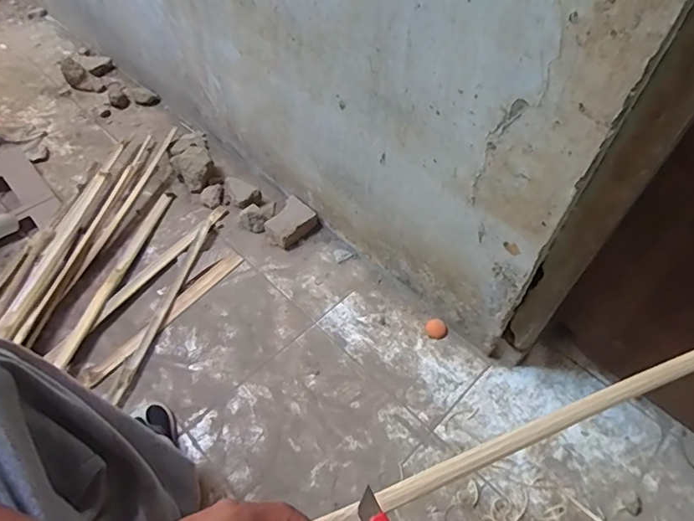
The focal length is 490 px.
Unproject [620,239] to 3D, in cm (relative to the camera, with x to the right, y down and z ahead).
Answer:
(42.5, -3.3, 74.5)

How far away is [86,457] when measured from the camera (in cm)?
49.8

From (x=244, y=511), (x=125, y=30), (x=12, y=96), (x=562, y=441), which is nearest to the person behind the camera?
(x=244, y=511)

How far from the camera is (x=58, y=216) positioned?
1076 mm

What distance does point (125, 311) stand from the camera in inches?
38.39

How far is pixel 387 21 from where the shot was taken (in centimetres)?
64.0

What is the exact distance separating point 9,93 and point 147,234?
772 millimetres

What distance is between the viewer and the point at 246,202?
1.108 metres

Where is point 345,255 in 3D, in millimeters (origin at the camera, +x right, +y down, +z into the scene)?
(-3, -12, 1058)

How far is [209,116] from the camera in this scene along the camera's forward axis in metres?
1.195

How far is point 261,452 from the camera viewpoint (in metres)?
0.820

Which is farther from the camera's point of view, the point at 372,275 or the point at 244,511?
the point at 372,275

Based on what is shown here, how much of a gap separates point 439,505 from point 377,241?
47.8cm

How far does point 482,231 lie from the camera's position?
0.734m

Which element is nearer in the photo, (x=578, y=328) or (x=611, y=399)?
(x=611, y=399)

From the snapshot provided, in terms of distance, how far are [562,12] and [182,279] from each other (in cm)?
82.0

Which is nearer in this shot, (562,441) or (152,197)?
(562,441)

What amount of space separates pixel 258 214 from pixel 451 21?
25.47 inches

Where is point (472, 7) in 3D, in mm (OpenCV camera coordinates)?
(141, -283, 542)

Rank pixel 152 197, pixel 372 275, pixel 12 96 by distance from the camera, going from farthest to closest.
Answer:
pixel 12 96 → pixel 152 197 → pixel 372 275

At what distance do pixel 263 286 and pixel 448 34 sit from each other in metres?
0.615

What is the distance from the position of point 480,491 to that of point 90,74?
1.441 m

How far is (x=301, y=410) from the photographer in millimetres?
860
